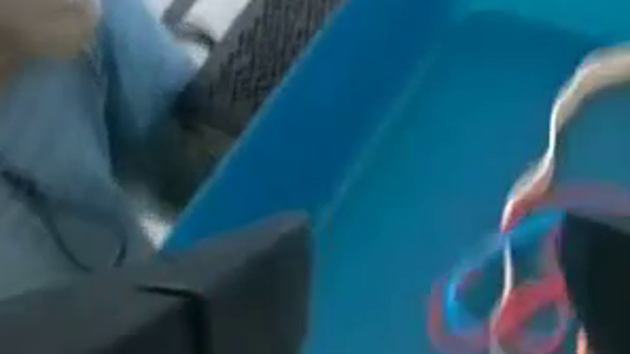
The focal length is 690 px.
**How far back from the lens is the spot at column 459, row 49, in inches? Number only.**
12.0

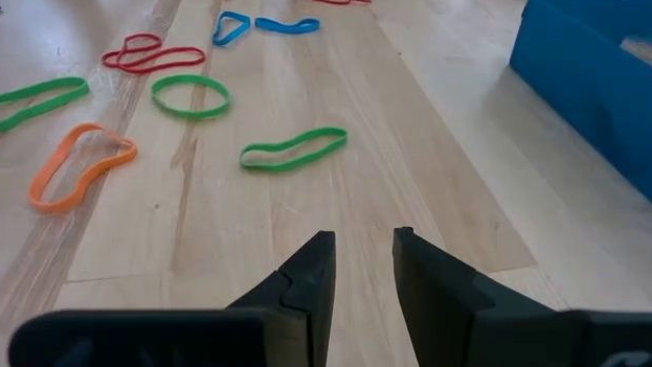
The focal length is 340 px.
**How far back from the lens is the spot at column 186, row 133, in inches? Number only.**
9.3

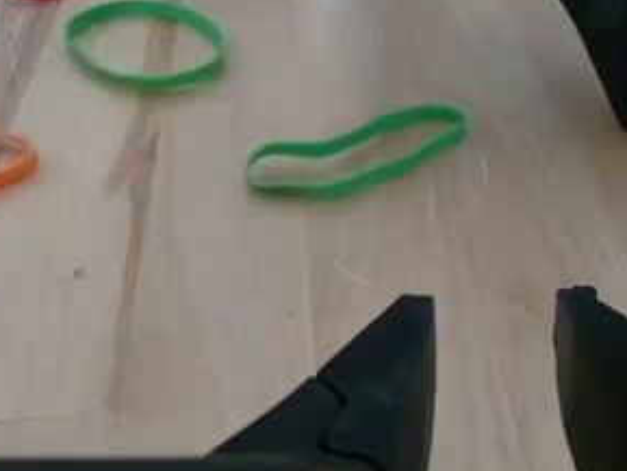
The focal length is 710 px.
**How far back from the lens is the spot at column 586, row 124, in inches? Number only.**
9.7

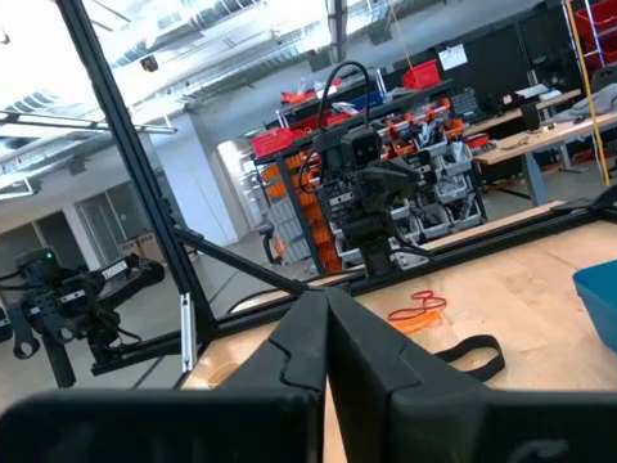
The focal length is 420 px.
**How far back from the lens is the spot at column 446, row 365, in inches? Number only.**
2.6

